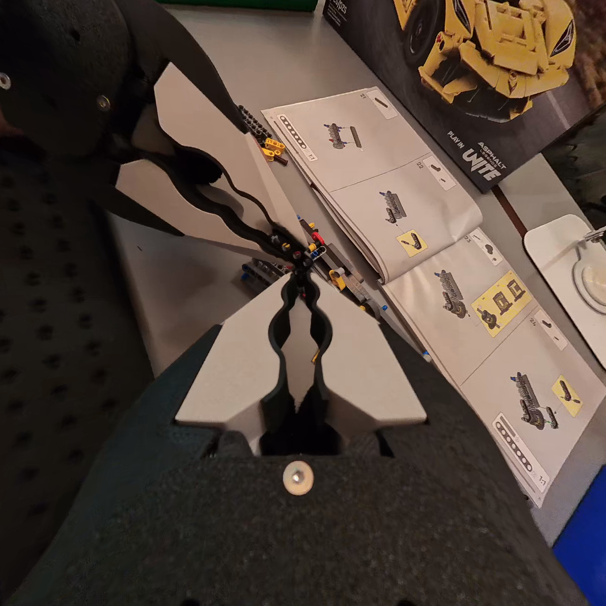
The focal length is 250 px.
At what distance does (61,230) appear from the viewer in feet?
0.65

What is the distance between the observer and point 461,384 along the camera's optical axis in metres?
0.27

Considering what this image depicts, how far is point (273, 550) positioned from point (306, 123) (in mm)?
393

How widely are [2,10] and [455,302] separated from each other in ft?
1.24

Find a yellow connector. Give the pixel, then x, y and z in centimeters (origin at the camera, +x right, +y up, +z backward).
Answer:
(274, 145), at (-3.4, 18.3, -29.6)

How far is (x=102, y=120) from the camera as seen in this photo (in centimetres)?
11.8

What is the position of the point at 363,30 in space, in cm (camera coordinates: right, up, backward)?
(8.9, 40.0, -37.4)

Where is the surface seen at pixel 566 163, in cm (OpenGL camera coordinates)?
(182.8, 97.2, -176.5)

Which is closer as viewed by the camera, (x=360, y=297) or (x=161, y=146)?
(x=161, y=146)

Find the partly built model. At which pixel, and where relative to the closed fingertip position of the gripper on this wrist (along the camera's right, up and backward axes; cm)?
(341, 272), offset (3.9, 1.5, -10.0)

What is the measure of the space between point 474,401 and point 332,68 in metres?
0.48

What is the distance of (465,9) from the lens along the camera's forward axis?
0.29 meters

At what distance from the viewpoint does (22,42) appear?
0.349ft

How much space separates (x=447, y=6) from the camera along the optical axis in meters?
0.30

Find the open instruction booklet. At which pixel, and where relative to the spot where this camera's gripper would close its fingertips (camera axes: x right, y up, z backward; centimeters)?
(426, 229), offset (15.2, 7.5, -15.8)

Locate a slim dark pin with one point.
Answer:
[300,284]

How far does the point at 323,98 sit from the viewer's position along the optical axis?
0.35 m

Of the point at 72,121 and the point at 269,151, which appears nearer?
the point at 72,121

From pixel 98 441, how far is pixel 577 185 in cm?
266.3

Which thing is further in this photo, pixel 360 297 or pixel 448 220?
pixel 448 220

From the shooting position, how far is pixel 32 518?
149mm
